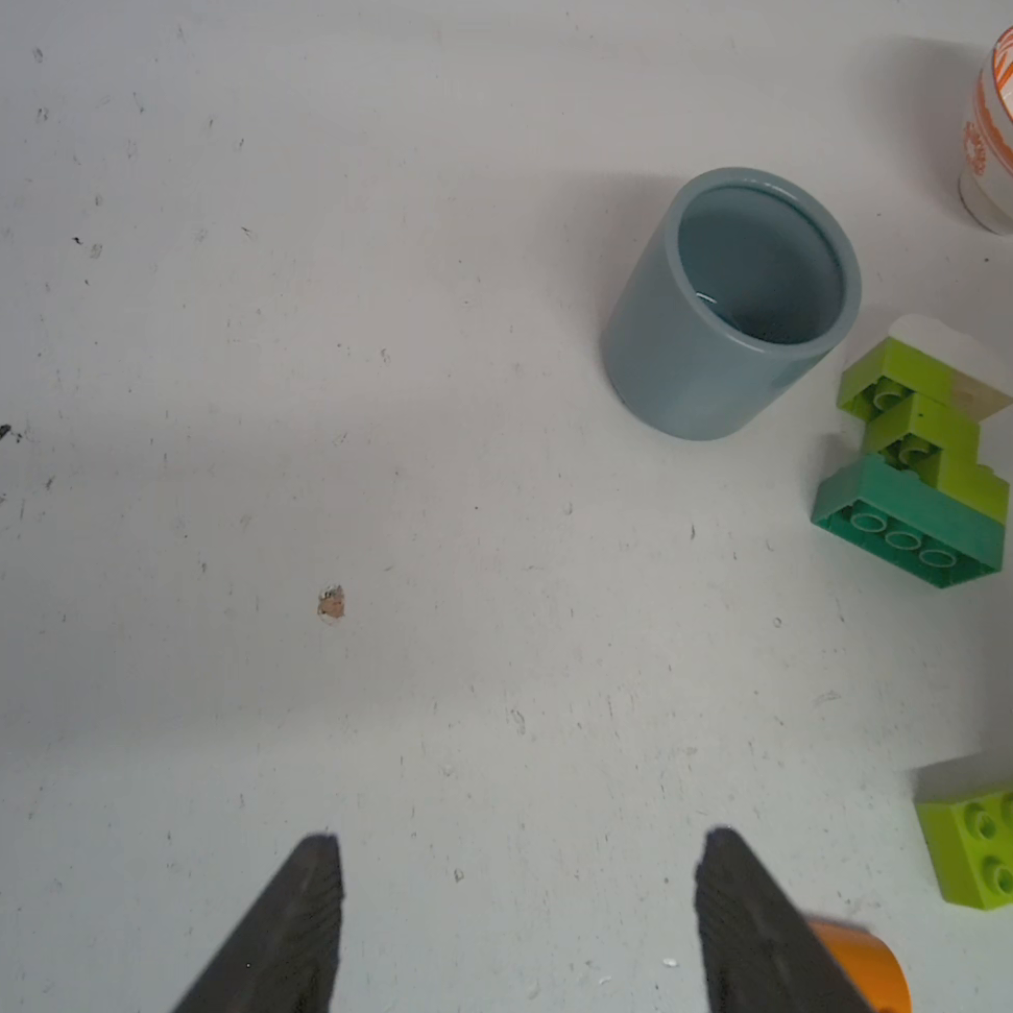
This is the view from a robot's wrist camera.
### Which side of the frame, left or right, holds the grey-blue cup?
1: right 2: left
1

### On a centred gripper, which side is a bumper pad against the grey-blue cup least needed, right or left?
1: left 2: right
1

